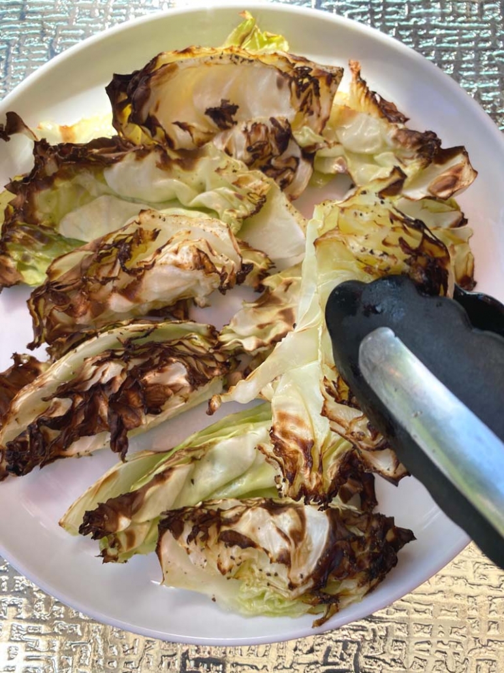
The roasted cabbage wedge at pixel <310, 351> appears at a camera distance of 0.405 m.
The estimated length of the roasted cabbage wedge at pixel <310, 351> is 0.140 m.
